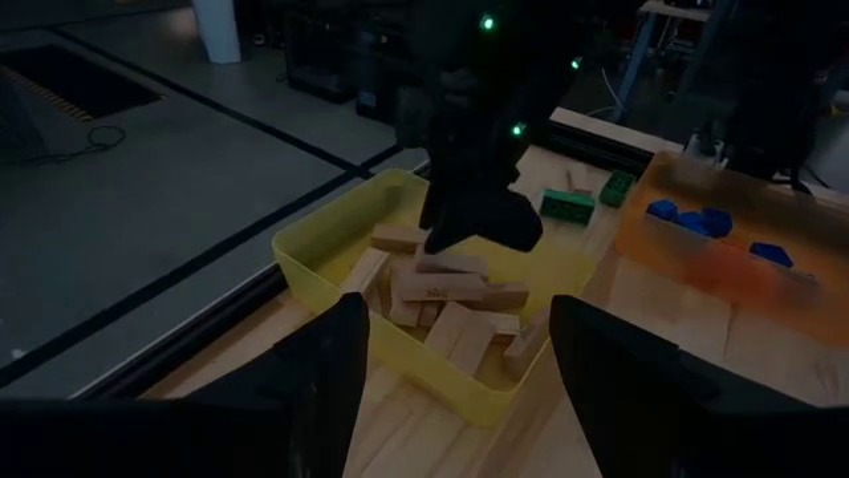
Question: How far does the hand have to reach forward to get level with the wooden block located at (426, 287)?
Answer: 26 centimeters

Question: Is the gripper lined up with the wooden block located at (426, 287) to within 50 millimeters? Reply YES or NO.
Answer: NO

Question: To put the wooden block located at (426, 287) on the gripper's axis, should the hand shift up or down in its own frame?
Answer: down

